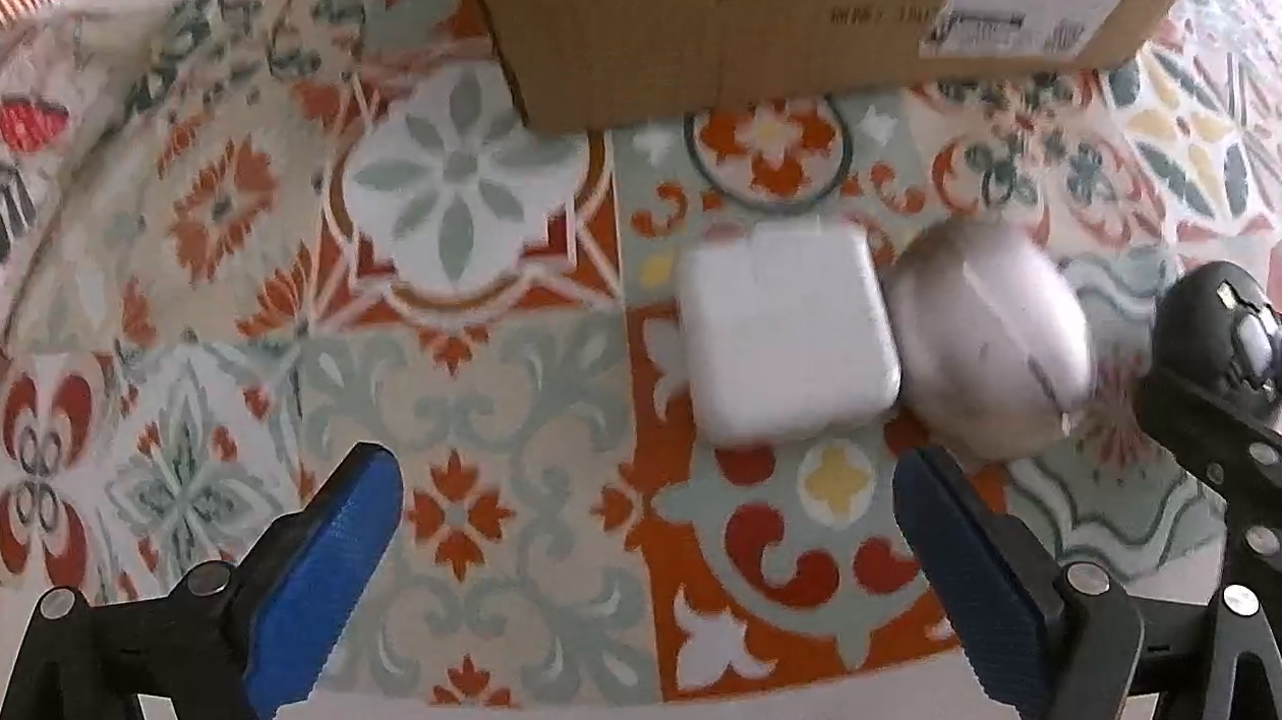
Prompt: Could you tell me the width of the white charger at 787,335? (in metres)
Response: 0.044 metres

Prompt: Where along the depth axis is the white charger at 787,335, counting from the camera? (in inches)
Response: 5.0 inches

